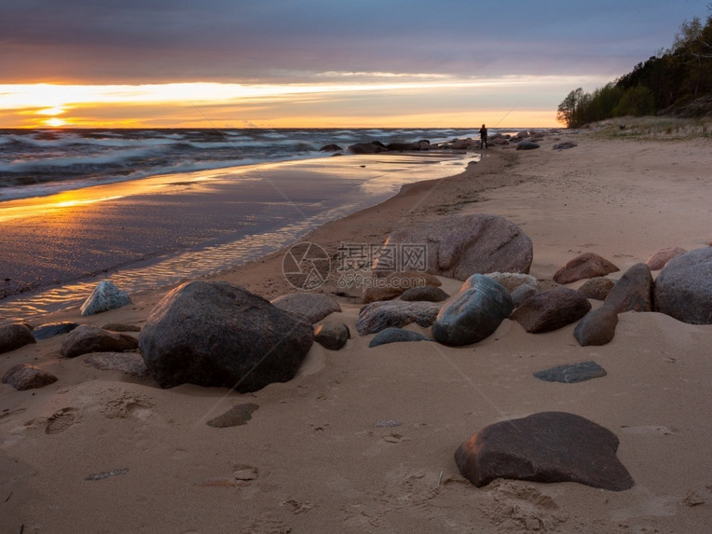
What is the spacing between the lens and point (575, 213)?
28.6ft

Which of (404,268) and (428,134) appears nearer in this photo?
(404,268)

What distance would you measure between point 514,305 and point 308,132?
71.3m

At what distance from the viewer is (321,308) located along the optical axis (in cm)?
465

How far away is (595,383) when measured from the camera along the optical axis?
10.2 ft

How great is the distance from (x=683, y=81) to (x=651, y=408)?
5603cm

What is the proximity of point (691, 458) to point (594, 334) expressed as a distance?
1305 mm

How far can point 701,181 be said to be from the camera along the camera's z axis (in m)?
10.8

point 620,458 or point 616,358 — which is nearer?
point 620,458

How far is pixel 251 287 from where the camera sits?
607cm

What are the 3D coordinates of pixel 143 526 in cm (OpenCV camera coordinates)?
(-81, 100, 217)

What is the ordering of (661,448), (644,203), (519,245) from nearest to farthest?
1. (661,448)
2. (519,245)
3. (644,203)

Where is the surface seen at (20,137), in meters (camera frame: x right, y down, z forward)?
(-22.01, -8.51, 37.09)

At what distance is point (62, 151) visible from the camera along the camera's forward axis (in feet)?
93.9

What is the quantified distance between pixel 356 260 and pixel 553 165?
43.5 feet

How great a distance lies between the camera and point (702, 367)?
10.3ft

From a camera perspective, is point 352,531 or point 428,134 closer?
point 352,531

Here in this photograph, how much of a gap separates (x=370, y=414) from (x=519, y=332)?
1439mm

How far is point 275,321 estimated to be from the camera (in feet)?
12.1

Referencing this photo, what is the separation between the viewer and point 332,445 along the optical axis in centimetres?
271

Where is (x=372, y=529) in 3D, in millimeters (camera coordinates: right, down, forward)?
(60, 968, 2082)

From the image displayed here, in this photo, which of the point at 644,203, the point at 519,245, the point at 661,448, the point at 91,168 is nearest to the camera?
the point at 661,448

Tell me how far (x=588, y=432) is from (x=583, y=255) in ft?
10.7
